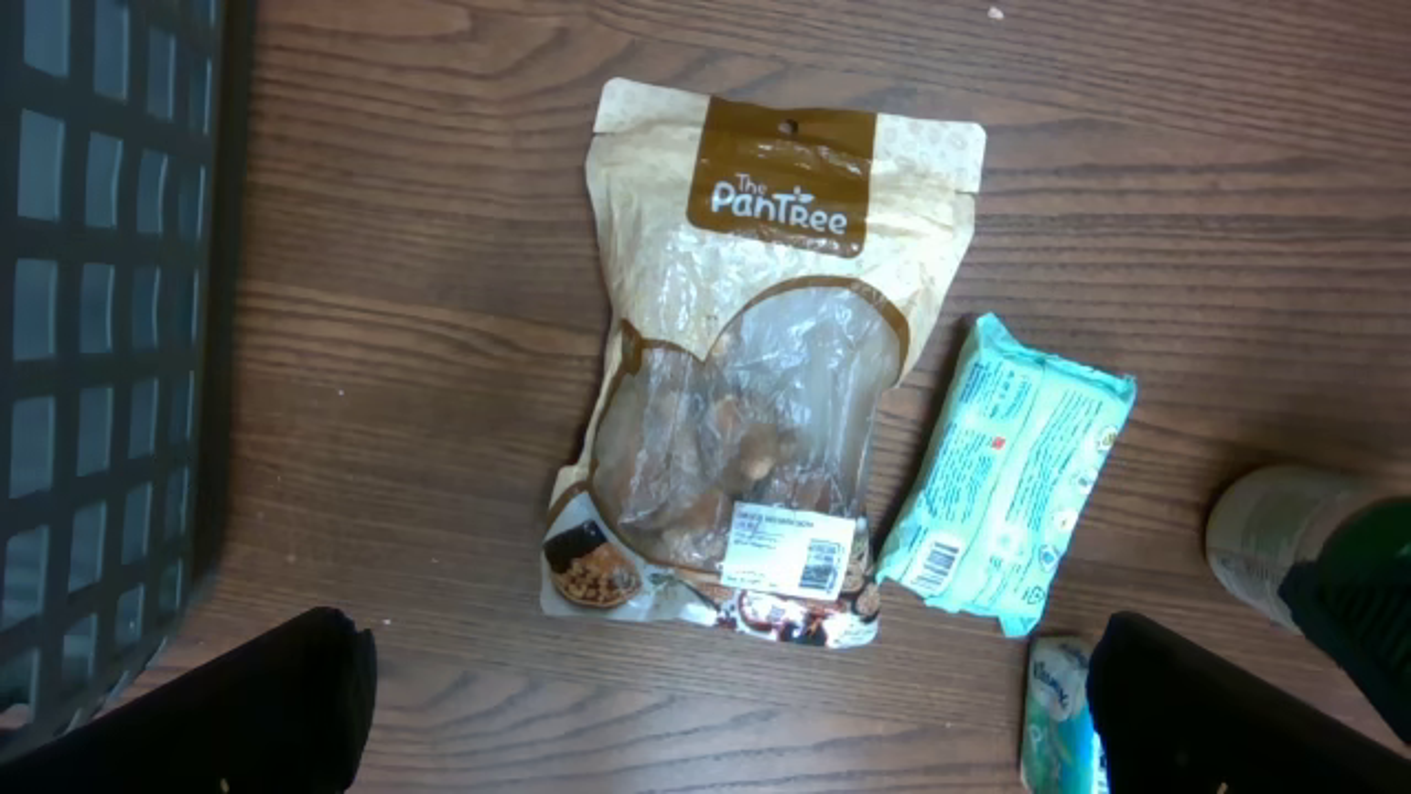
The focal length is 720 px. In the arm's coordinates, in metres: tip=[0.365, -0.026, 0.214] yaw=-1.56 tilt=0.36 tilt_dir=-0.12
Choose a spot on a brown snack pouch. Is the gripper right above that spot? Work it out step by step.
Brown snack pouch: at (785, 217)
Spot straight below the gripper: (683, 435)
Error right in the picture ~ 0.039 m
Error up in the picture ~ 0.086 m
Picture right, in the arm's axes = (cos(yaw), sin(yaw)) = (cos(-1.56), sin(-1.56)) = (0.011, -1.000)
Picture up, in the arm's axes = (-sin(yaw), cos(yaw)) = (1.000, 0.011)
Move = error right * picture right + error up * picture up = 0.039 * (0.011, -1.000) + 0.086 * (1.000, 0.011) = (0.086, -0.038) m
Goal = tip + move = (0.365, -0.026) + (0.086, -0.038) = (0.451, -0.064) m
Length of the move = sqrt(0.086**2 + (-0.038)**2) = 0.094 m
Lined up (within 0.02 m)? 0.094 >= 0.02, so no
